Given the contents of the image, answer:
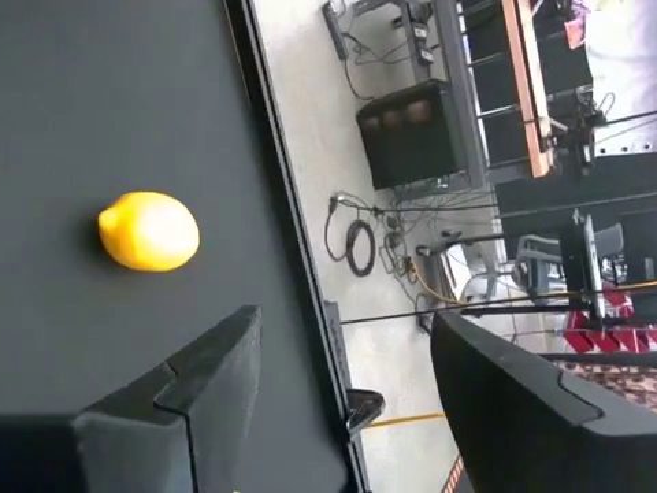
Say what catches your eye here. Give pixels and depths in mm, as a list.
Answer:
- lemon (148, 229): 274 mm

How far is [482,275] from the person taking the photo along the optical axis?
140.04 inches

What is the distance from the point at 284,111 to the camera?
1908 mm

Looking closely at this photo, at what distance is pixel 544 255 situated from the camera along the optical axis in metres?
3.36

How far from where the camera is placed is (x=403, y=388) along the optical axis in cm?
252.5

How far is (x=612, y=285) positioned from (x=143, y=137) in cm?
276.9

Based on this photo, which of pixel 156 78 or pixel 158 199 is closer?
pixel 158 199

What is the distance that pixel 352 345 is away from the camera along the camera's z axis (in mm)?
2131

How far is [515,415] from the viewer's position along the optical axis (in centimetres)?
7.1

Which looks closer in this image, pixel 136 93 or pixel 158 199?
pixel 158 199

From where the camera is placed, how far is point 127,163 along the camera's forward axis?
0.32 meters

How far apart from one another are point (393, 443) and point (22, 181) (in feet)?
7.94

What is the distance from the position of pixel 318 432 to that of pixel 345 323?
5.423 ft

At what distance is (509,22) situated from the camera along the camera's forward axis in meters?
2.22

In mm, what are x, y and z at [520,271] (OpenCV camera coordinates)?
(1516, 201, 3537)

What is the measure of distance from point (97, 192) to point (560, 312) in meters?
2.88

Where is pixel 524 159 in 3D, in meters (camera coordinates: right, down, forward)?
(1.028, -0.455, 2.350)
